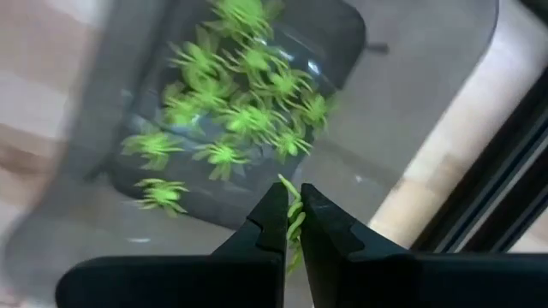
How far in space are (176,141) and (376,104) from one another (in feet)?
0.456

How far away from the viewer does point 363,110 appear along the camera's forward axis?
0.198 m

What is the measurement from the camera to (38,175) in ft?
0.589

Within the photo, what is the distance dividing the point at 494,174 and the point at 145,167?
0.865ft

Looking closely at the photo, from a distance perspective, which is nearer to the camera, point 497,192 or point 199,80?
point 199,80

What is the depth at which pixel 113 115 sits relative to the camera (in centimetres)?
17.4

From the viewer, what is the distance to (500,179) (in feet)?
0.731

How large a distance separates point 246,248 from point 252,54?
13.3cm

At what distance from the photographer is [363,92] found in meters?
0.191

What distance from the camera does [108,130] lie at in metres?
0.176

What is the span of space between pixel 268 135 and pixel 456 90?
0.474 feet

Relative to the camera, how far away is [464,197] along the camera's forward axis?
23.3cm

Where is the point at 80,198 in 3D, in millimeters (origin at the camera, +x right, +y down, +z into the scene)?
(-132, 31, 190)

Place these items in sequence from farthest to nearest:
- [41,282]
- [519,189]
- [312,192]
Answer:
[519,189] > [41,282] > [312,192]

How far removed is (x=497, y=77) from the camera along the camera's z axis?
207 mm

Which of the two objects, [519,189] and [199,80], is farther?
[519,189]

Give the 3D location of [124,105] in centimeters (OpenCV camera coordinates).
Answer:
(-9.2, -3.0, 17.2)
